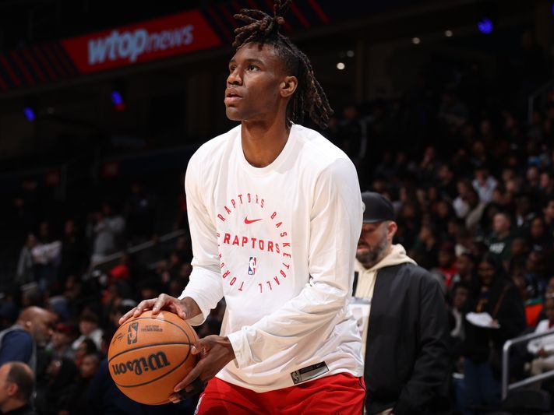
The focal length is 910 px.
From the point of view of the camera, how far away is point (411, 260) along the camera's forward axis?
4.77m

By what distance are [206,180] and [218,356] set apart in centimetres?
71

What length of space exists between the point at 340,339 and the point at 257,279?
0.35 meters

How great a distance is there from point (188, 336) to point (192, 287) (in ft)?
1.25

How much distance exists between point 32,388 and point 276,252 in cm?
324

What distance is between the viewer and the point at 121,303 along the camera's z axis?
35.9ft

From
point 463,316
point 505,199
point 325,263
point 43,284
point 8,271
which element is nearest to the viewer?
point 325,263

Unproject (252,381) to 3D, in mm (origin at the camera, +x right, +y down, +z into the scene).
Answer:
(-81, 583, 3047)

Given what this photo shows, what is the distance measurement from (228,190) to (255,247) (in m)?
0.24

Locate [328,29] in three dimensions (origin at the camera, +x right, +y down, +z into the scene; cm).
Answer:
(95, -330, 1686)

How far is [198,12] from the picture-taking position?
1792 centimetres

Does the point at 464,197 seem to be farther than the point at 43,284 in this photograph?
No

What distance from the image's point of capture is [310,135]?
10.6 feet

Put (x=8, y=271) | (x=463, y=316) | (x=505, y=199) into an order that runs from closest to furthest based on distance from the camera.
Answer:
1. (x=463, y=316)
2. (x=505, y=199)
3. (x=8, y=271)

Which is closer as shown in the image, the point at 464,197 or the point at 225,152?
the point at 225,152

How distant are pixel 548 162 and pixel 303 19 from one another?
663 cm

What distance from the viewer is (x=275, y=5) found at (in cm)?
323

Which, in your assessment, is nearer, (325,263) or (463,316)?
(325,263)

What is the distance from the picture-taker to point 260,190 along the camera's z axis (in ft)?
10.3

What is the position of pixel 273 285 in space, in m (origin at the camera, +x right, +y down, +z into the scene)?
(-0.01, 0.26, 3.08)

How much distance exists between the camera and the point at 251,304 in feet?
10.1

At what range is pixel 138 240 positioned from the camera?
16.5 metres

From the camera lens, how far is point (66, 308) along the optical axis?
12.9 metres
